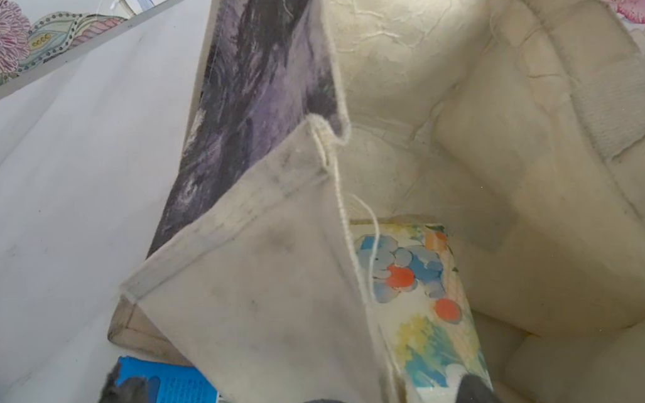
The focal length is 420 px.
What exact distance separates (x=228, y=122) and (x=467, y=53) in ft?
0.52

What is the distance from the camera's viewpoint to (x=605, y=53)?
0.20 metres

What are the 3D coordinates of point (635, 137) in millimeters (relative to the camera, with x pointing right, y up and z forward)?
(144, 28, 200)

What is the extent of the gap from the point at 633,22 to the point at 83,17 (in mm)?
632

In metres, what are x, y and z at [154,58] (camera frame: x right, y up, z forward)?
(-0.189, 0.150, 0.453)

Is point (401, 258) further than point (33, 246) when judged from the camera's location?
No

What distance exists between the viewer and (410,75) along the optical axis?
0.26 metres

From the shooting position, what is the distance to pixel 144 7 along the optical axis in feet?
1.69

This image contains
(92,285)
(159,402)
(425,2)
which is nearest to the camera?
(425,2)

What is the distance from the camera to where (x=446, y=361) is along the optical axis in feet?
0.76

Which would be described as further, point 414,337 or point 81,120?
point 81,120

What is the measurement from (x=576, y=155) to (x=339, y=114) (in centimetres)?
18.3

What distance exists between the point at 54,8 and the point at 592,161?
1.673ft

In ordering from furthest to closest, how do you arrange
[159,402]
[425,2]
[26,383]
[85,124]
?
[85,124] > [26,383] > [159,402] > [425,2]

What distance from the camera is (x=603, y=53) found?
0.20 m

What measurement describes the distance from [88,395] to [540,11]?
36.0cm

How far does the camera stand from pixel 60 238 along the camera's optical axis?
34.3cm

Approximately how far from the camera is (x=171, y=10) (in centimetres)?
49.5

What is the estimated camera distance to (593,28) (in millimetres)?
201

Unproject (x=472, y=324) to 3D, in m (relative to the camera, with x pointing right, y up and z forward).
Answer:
(0.084, -0.064, 0.251)

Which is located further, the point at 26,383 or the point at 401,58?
the point at 26,383

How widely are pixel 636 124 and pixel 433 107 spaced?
0.12m

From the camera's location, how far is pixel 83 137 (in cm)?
39.0
